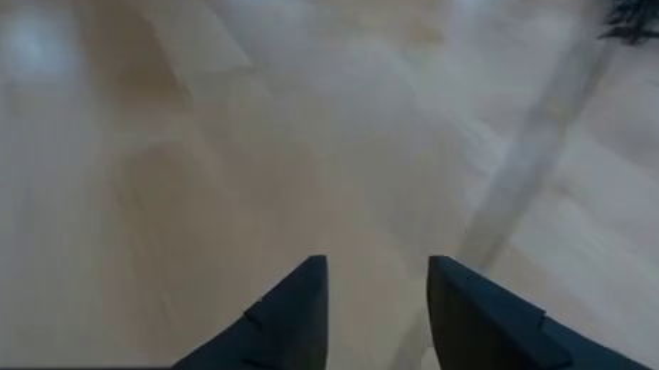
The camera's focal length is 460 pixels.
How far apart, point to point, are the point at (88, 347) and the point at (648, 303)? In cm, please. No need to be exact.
19 cm
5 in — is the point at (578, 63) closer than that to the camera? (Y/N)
N
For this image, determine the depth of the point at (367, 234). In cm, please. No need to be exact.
18 cm
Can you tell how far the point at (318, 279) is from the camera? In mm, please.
89 mm
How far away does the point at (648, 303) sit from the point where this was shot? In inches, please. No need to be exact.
6 in
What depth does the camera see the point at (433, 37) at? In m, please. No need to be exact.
0.31 m
